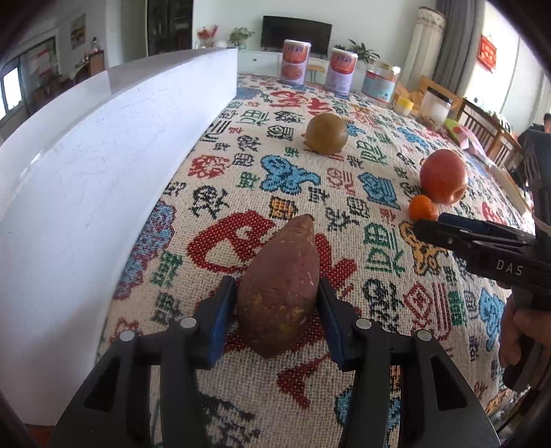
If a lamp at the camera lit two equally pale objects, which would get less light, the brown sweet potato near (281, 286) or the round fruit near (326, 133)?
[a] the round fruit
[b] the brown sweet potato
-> [a] the round fruit
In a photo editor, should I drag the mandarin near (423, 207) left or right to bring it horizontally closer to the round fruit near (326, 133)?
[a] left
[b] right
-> [a] left
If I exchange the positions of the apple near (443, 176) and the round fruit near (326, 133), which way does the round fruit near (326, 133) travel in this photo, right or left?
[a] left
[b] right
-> [b] right
